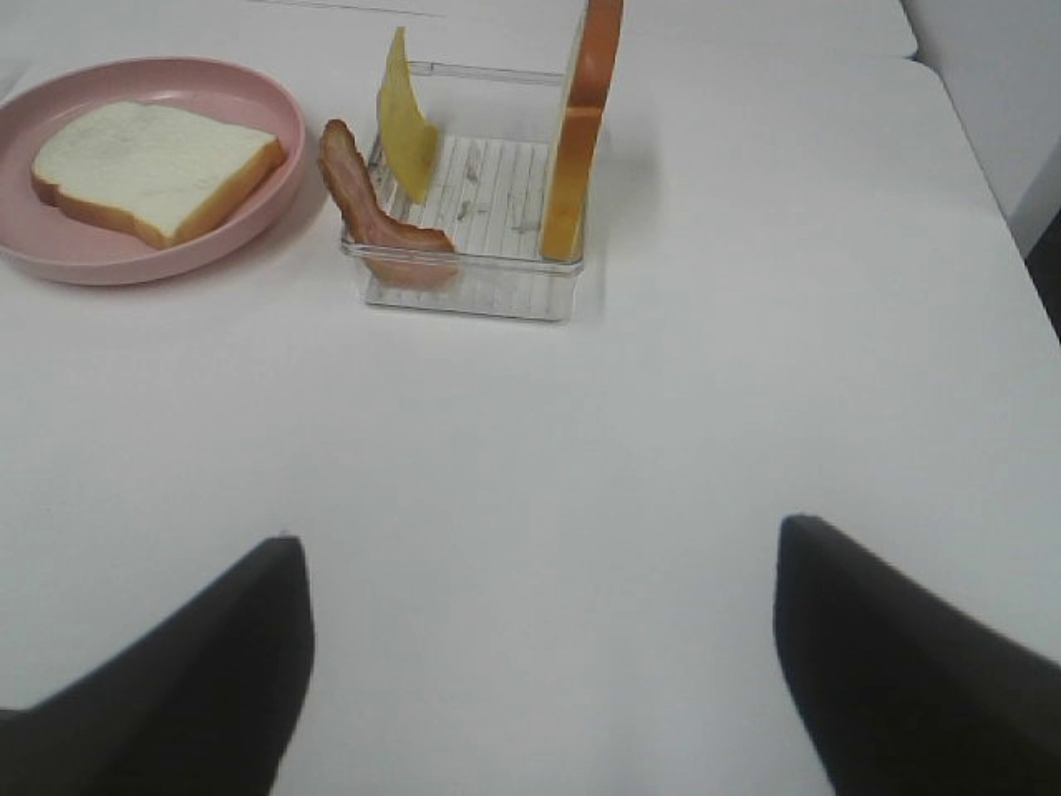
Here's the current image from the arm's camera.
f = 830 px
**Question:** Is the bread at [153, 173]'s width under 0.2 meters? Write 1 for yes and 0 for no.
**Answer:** 1

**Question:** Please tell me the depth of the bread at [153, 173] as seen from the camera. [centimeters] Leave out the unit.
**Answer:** 49.7

